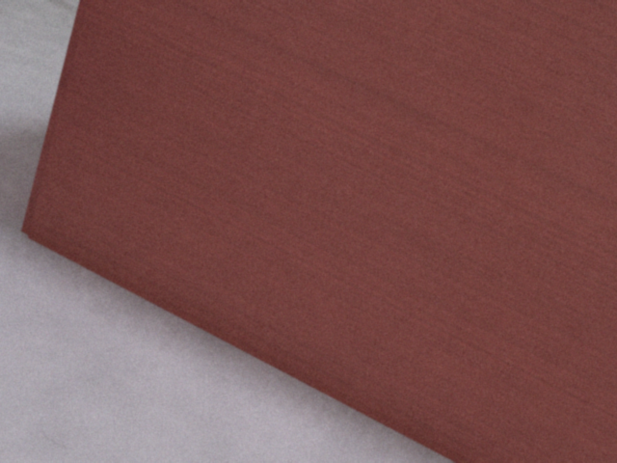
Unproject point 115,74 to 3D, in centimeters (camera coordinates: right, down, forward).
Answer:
(-12.4, -10.0, 39.0)

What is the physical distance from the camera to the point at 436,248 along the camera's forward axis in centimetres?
36.4

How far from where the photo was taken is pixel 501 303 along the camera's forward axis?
0.362 m

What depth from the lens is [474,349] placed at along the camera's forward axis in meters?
0.373

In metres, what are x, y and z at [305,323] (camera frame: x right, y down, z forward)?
(-0.002, 0.061, 0.400)

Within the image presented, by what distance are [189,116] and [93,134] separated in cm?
7.1

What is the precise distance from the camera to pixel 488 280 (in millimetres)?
360

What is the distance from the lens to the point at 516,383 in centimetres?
37.2

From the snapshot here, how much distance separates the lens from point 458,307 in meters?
0.369

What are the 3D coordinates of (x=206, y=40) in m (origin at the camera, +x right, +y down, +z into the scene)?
(-0.062, -0.116, 0.369)

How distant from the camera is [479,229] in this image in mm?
354

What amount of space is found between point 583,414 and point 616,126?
0.174m

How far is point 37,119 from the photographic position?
66.0 cm

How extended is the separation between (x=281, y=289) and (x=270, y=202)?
0.059m

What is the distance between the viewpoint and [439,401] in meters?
0.389

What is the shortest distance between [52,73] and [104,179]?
506mm

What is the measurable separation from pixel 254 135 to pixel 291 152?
0.084 feet

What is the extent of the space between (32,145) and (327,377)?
38.2 cm
